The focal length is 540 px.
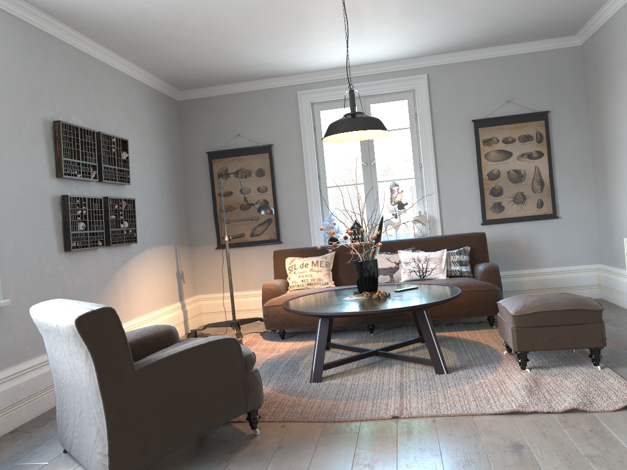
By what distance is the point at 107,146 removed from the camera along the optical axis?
4607 millimetres

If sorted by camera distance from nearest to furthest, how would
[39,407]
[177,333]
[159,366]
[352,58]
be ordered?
[159,366], [177,333], [39,407], [352,58]

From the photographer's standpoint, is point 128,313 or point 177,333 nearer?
point 177,333

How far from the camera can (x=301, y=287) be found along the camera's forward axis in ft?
17.4

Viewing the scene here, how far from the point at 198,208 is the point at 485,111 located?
11.2 feet

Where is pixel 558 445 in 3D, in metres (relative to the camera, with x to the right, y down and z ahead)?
(1.06, 0.93, 2.35)

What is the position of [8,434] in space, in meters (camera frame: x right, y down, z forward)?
(-1.78, 1.19, 3.17)

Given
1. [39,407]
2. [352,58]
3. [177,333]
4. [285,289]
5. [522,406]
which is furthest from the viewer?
[352,58]

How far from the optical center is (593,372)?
10.6 ft

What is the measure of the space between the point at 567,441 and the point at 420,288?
187cm

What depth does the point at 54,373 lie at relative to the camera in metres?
2.76

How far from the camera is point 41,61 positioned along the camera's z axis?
391 cm

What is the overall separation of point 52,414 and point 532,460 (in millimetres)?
2870

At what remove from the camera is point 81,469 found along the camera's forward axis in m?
2.58

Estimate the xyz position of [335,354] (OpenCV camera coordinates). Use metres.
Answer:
(0.17, 0.97, 4.27)

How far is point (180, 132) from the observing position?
6365mm

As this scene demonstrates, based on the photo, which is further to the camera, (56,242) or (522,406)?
(56,242)

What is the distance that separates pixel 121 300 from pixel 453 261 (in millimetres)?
3030

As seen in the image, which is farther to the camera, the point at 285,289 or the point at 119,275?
the point at 285,289

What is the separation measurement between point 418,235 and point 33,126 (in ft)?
12.4

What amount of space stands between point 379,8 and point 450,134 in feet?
6.34

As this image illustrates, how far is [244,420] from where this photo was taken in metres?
3.00

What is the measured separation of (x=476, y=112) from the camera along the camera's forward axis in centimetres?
585
